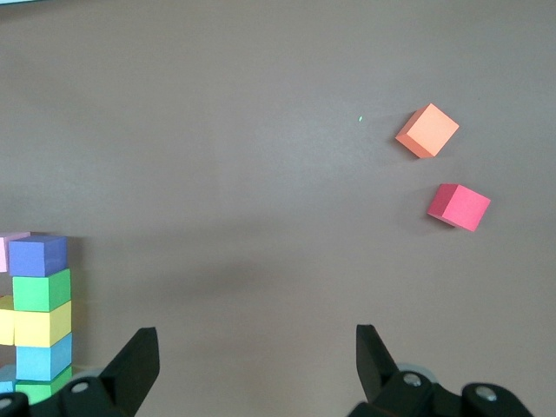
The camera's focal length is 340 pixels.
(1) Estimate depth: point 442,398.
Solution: Around 102 mm
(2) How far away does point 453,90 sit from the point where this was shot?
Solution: Around 585 mm
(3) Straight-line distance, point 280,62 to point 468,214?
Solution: Around 408 mm
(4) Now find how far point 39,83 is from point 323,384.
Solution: Around 757 mm
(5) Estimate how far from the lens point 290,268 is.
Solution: Around 620 mm
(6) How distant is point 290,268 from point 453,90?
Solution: Around 429 mm
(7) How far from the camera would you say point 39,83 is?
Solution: Around 588 mm
